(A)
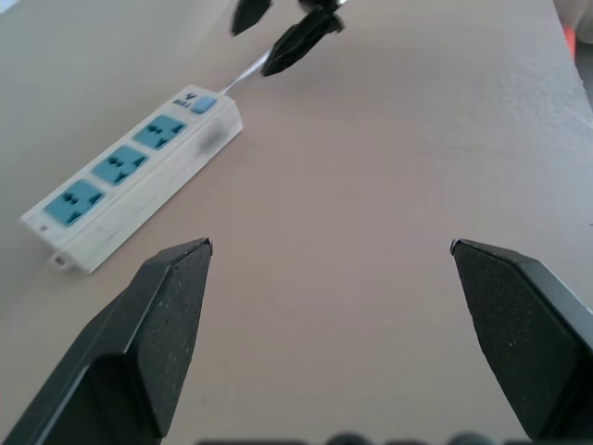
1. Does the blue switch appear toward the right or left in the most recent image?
left
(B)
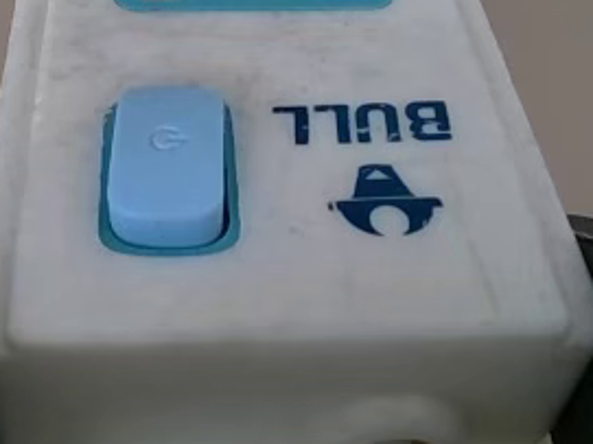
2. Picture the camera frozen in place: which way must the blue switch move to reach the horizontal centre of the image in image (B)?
right
